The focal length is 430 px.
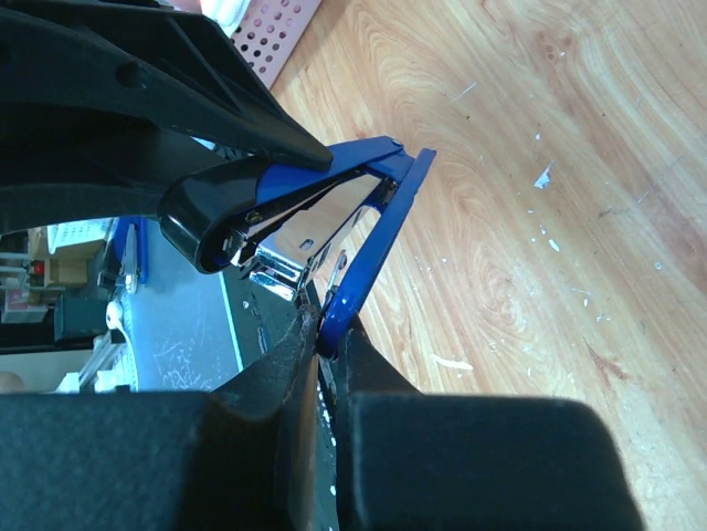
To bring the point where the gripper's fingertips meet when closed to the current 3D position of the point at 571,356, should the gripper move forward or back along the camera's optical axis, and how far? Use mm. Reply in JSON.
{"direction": "forward", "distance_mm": 99}

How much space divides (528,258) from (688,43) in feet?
0.444

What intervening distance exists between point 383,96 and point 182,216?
11.18 inches

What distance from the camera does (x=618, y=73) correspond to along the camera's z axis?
9.48 inches

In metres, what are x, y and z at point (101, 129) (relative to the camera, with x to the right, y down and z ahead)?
(-0.097, -0.052, 0.166)

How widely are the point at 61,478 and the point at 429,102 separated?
34.7 centimetres

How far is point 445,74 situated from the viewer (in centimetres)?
32.7

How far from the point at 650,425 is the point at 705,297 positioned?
0.231ft

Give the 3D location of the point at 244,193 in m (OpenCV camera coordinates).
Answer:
(-0.035, -0.023, 0.144)

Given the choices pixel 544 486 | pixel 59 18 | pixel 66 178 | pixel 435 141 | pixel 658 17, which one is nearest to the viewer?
pixel 544 486

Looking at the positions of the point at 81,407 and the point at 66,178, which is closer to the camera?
the point at 81,407

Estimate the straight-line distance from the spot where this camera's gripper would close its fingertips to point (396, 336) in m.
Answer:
0.203

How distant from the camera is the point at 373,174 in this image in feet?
0.643

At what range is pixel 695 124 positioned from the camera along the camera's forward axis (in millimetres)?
214

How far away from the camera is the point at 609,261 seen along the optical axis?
0.238 meters

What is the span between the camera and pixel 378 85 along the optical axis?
1.243ft

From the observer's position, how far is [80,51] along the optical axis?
0.382 feet

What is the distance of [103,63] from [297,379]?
0.107 metres

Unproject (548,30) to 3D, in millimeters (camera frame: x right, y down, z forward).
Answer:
(127, -148, 271)

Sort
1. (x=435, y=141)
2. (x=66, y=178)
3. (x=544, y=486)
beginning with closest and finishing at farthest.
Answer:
(x=544, y=486) < (x=66, y=178) < (x=435, y=141)

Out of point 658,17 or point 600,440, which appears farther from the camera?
point 658,17

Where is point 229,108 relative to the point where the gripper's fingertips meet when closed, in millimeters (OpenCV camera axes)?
(-38, -76, 7)

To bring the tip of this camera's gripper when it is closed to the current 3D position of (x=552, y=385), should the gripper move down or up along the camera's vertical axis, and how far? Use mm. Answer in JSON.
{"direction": "down", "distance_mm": 54}

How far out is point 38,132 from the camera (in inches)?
5.70

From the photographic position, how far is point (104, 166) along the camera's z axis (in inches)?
6.04

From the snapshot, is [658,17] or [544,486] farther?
[658,17]

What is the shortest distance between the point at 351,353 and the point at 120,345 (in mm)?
837
